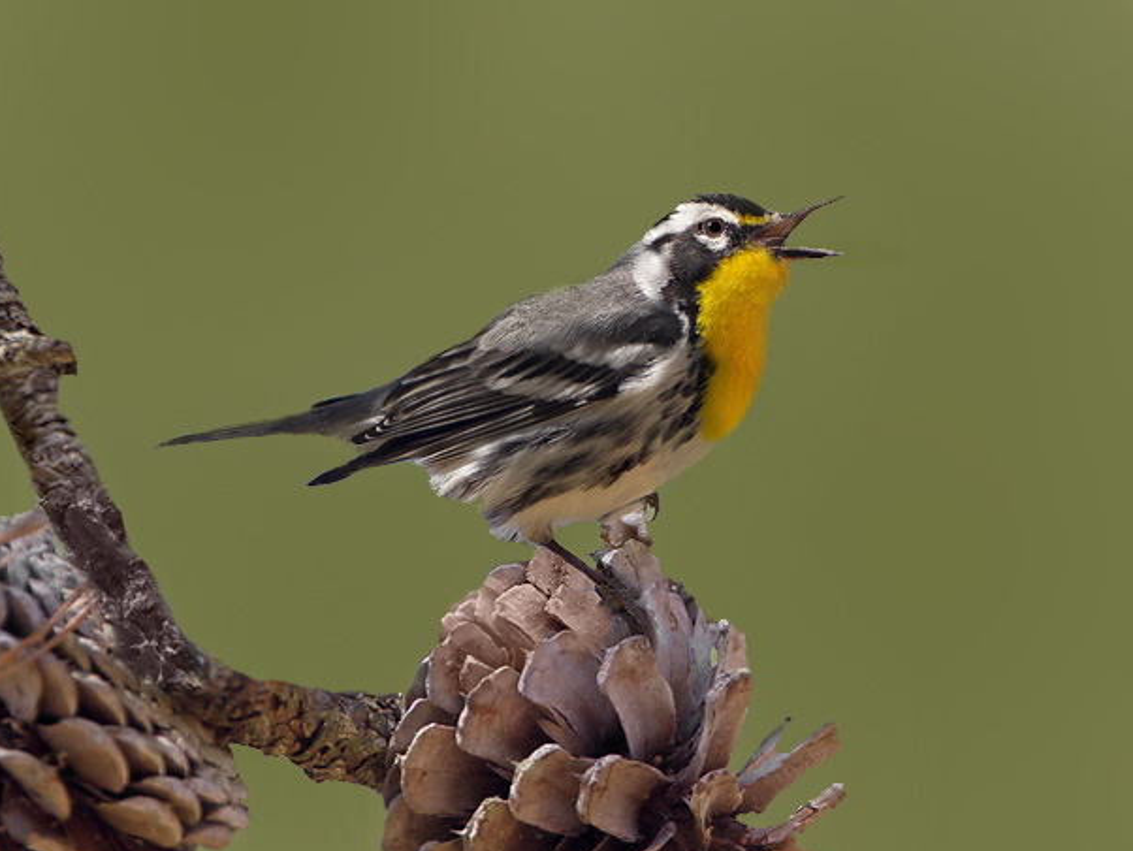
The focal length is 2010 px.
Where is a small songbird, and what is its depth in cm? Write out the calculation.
Position in the image: (582, 381)
Edge pixels: (164, 443), (830, 251)
Apparent span = sqrt((830 - 164)^2 + (443 - 251)^2) = 693 px
True span: about 13.3 cm
Distance = focal length * true span / apparent span = 2010 * 13.3 / 693 = 38.6 cm
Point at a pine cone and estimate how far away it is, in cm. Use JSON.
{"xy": [21, 770], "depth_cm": 31.0}
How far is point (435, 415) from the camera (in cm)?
38.8
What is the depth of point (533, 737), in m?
0.337
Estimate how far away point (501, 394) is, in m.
0.392
